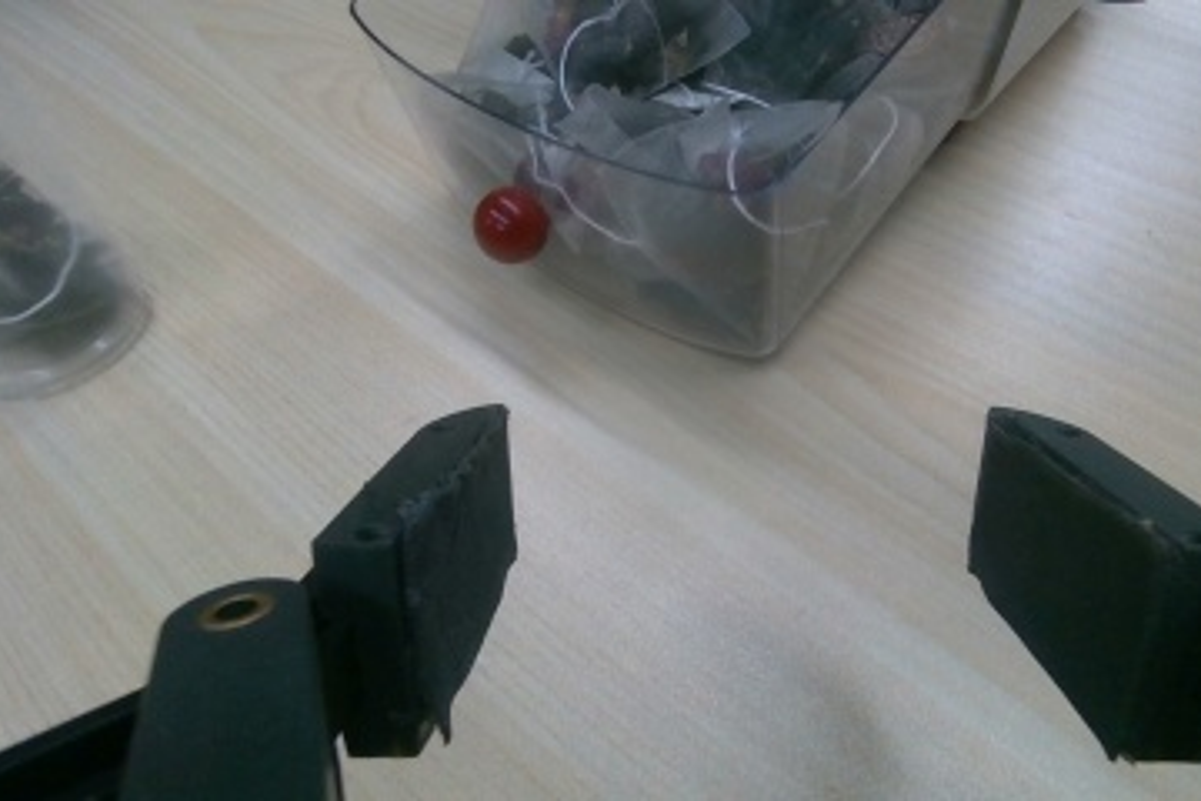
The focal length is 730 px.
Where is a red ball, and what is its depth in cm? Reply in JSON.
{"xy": [512, 225], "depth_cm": 16.2}
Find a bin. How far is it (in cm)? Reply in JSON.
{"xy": [732, 245], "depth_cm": 14.3}
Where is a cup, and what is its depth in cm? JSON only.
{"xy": [38, 302], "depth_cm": 16.9}
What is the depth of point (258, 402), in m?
0.177
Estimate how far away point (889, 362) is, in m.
0.184
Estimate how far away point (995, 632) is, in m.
0.144
